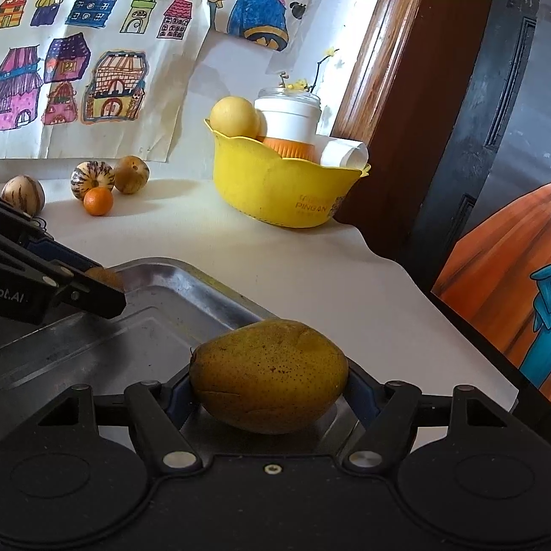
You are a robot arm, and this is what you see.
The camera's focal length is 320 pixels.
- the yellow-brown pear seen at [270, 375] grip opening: 5.9cm
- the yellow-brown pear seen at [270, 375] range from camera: 10.9cm
